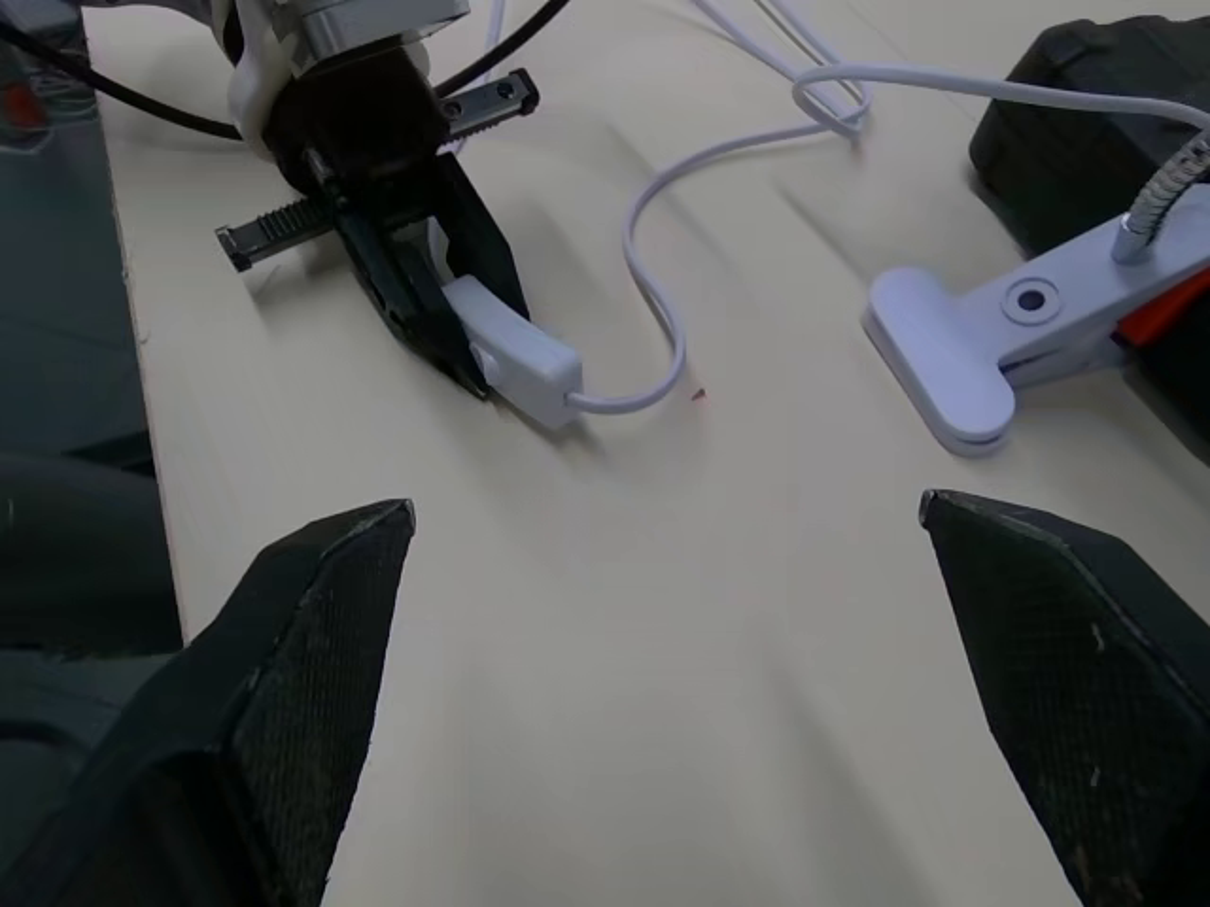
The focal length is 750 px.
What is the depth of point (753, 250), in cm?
29.8
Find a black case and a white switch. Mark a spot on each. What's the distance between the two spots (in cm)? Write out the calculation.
Black case: pixel (1084, 167), depth ~ 27.9 cm
White switch: pixel (520, 359), depth ~ 21.8 cm
Difference across the image ~ 22.2 cm
Depth difference = 27.9 - 21.8 = 6.1 cm
Total distance = sqrt(difference across the image**2 + depth difference**2) = sqrt(22.2**2 + 6.1**2) = 23.0 cm
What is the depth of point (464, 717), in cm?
18.6
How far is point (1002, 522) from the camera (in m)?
0.09
